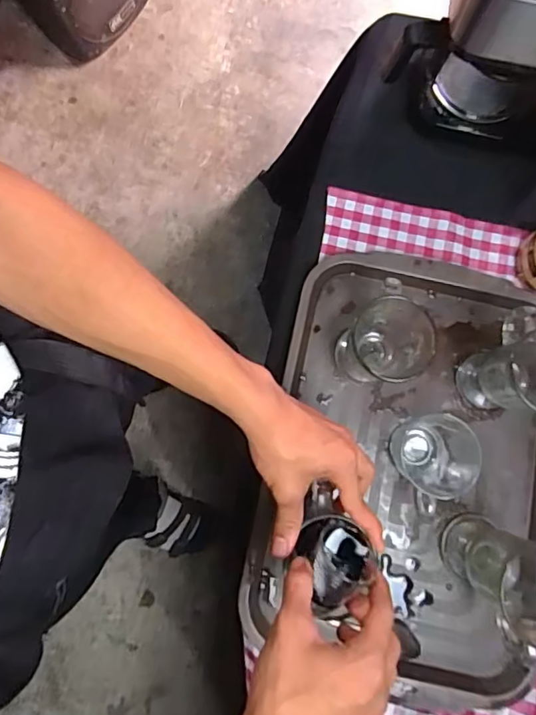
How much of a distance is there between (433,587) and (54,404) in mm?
419

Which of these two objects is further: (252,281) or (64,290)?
(252,281)

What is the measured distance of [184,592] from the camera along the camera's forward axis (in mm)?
1232

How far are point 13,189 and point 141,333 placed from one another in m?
0.109

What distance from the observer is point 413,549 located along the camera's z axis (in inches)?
23.02

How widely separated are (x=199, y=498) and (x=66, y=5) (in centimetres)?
112.4

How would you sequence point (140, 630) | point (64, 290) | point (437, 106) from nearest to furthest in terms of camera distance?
point (64, 290) < point (437, 106) < point (140, 630)

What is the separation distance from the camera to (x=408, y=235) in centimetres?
61.5

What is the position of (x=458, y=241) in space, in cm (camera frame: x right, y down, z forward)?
(22.7, -14.1, 61.2)

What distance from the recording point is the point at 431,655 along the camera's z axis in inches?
22.41

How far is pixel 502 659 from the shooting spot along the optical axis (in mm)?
569

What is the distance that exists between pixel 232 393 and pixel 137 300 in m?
0.100

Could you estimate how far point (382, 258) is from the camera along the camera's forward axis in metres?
0.603

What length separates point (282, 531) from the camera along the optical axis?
440 millimetres

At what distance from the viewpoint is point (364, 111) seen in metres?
0.631

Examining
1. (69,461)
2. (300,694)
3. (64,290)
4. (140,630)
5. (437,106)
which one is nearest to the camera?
(64,290)

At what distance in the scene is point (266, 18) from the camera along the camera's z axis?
1.323 metres

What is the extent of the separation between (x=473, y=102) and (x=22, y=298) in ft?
1.775

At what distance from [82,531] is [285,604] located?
15.3 centimetres

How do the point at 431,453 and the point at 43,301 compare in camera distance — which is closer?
the point at 43,301

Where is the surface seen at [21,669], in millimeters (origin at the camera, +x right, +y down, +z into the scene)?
(-172, 213, 421)

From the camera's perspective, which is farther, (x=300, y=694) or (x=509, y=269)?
(x=509, y=269)

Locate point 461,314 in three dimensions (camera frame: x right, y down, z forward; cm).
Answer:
(22.3, -5.4, 60.5)
